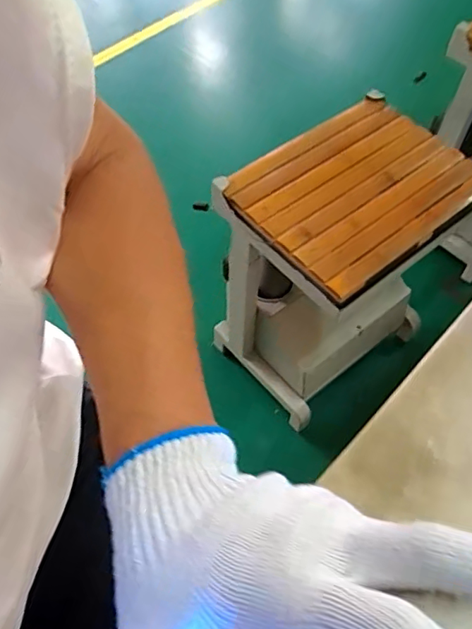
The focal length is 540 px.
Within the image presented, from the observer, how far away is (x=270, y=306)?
1.043 metres

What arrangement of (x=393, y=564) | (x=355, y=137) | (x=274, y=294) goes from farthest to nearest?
(x=274, y=294) → (x=355, y=137) → (x=393, y=564)

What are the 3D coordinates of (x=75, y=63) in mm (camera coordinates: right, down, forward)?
(-67, -105, 239)

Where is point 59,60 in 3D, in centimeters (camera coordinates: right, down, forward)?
(-7.3, -10.4, 23.4)

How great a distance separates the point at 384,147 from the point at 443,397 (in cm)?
66.1

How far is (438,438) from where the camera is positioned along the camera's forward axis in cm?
35.7

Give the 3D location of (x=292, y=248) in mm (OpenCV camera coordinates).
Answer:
(85, -97, 813)

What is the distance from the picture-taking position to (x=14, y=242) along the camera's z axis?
0.311 m

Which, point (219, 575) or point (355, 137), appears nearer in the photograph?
point (219, 575)

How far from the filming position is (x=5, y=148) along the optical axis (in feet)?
0.846

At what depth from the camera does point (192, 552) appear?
0.213m

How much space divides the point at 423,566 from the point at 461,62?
1.131 m

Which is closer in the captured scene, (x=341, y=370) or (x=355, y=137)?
(x=355, y=137)

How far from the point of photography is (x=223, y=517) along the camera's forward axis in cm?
22.6

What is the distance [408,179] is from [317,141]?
169mm

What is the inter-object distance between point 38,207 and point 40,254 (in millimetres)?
39

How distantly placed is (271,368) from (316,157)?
1.420 ft

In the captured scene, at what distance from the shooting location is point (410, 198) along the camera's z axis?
2.895 feet

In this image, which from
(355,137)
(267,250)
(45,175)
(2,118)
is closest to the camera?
(2,118)

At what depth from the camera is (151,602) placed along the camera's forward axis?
0.689 ft

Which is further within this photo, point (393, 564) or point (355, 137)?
point (355, 137)

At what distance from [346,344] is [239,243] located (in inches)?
13.19

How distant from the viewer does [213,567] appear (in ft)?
0.676
